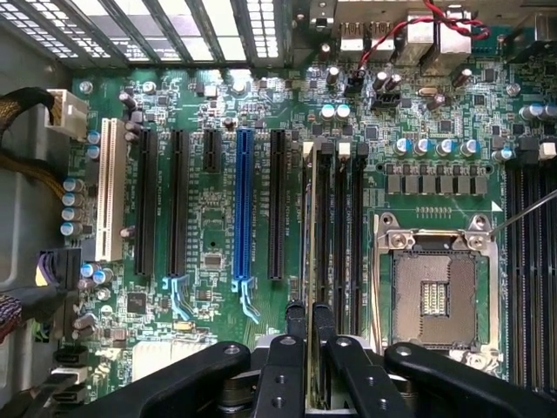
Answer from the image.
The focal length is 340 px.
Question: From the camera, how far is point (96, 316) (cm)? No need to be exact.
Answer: 21

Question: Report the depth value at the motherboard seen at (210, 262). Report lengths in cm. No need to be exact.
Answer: 21

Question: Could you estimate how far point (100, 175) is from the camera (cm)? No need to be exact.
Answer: 20

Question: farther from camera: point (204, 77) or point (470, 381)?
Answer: point (204, 77)

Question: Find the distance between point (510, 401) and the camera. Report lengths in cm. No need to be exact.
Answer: 8

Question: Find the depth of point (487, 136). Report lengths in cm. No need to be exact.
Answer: 21

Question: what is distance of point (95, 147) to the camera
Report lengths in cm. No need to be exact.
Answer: 21

